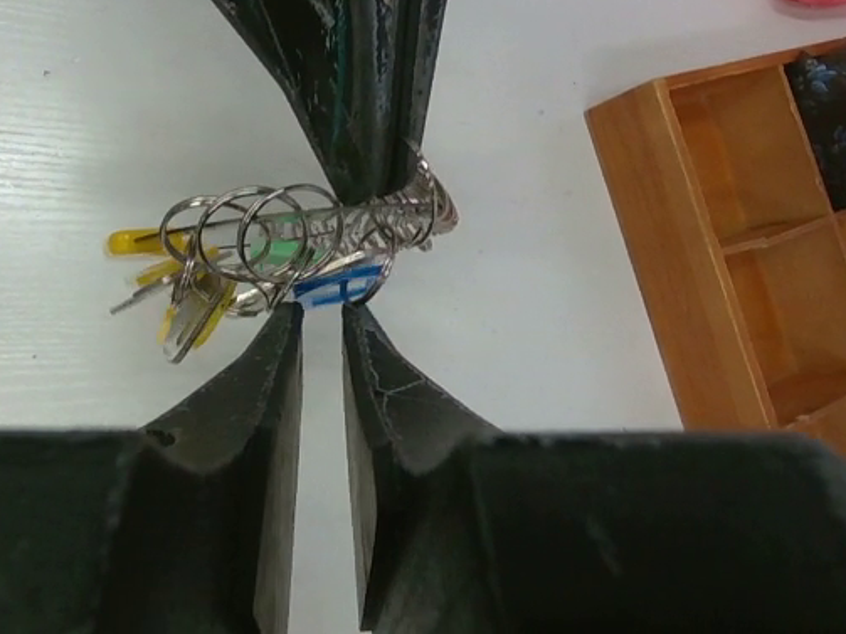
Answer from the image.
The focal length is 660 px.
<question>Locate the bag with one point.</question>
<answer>not found</answer>
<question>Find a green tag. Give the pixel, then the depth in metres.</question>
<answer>(281,248), 0.130 metres</answer>
